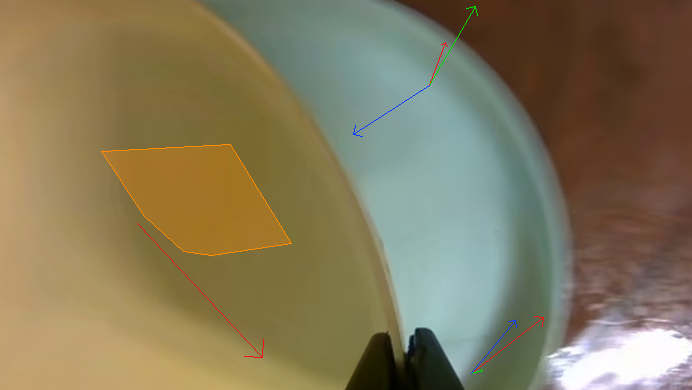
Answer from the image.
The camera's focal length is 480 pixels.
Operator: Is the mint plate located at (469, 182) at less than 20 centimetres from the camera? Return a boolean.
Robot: true
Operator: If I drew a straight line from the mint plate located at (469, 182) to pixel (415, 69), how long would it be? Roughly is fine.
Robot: roughly 4 centimetres
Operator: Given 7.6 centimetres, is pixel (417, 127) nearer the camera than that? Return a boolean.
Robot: false
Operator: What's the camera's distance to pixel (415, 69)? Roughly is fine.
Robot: roughly 16 centimetres
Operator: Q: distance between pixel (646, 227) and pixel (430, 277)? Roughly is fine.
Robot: roughly 8 centimetres
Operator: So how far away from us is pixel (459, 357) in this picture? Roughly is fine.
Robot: roughly 18 centimetres
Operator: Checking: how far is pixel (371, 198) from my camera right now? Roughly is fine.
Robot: roughly 17 centimetres
